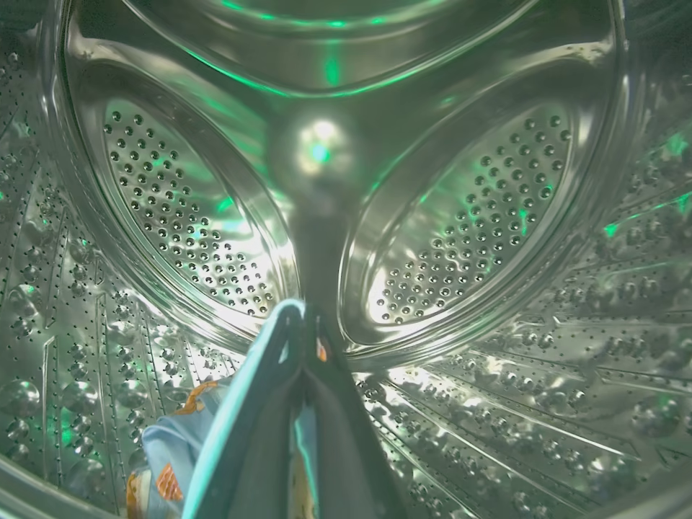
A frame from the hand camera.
### Compute the depth of the steel drum located at 500,217 in camera coordinates. (Unit: centimetres)
about 33.9 centimeters

### distance from camera to the point at 636,208, in centimetres?
about 27.2 centimeters

### Estimate depth: the point at 55,363. (Unit: centimetres)
about 23.6 centimeters

### Work out how far the point at 509,256 is from the camera's viewpoint. (Unit: centimetres)
about 35.0 centimeters

### Say the depth of the point at 197,281. (Unit: centimetres)
about 37.0 centimeters

